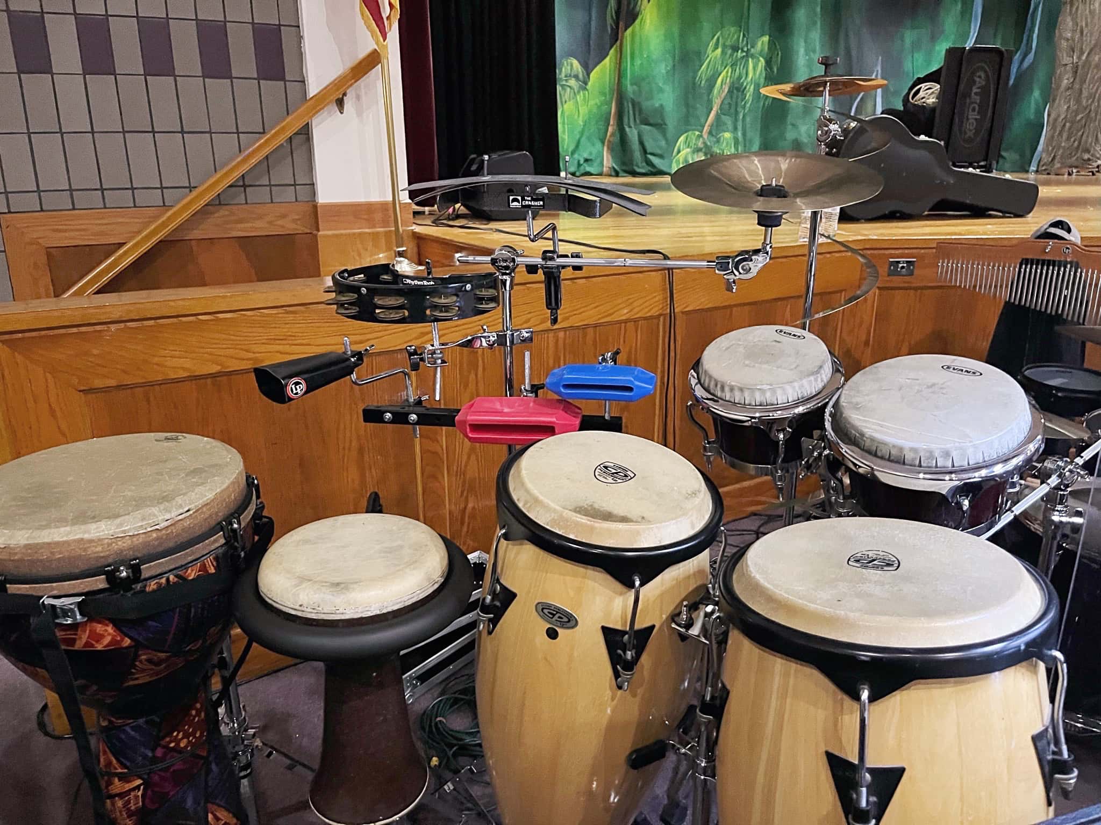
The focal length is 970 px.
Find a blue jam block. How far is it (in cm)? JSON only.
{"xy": [601, 382], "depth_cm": 124.7}
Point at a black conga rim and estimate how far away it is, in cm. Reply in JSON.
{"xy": [891, 659], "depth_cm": 85.6}
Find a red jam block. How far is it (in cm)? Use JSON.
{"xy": [516, 419], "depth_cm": 125.3}
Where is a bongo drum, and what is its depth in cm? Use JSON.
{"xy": [933, 439], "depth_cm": 119.5}
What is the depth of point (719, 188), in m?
1.455
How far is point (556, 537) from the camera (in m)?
1.038
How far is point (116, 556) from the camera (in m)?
1.046
